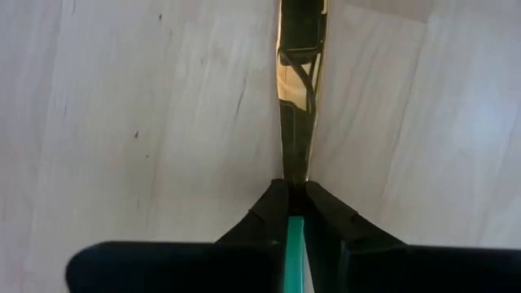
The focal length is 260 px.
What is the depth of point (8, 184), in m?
0.083
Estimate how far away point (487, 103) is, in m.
0.080
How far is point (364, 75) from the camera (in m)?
0.080
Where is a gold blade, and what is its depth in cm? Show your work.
Position in the image: (303, 13)
Opposite edges: (278, 90), (319, 93)
Apparent size = sqrt((319 - 278)^2 + (93 - 90)^2) = 41 px
Physical size: about 1.3 cm
Distance from the camera = focal length * physical size / apparent size = 260 * 1.3 / 41 = 8.2 cm
